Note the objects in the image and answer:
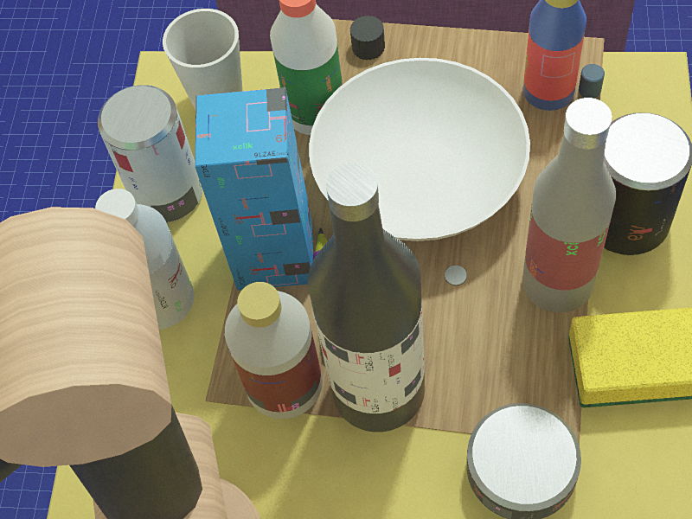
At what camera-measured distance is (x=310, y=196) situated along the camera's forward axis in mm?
1004

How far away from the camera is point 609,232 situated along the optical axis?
0.93m

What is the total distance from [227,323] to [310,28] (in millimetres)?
267

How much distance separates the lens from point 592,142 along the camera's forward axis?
2.437 ft

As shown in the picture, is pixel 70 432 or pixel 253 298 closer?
pixel 70 432

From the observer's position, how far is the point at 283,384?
84.1cm

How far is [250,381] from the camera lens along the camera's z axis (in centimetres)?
84.4

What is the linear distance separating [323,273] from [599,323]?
0.896ft

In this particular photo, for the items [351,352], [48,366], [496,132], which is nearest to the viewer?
[48,366]

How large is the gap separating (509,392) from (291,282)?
0.21 meters

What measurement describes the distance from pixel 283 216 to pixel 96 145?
121.0cm

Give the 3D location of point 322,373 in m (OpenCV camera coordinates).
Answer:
(-0.020, 0.094, 0.917)

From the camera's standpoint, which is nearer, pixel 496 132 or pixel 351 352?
pixel 351 352

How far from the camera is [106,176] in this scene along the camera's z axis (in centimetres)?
195.7

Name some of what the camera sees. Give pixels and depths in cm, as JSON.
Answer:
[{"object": "coin", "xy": [455, 275], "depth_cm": 95.0}, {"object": "can", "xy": [150, 150], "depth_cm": 90.5}]

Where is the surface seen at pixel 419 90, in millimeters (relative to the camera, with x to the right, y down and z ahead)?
(68, -155, 1019)

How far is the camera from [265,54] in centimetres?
109.1

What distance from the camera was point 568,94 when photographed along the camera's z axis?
101.8cm
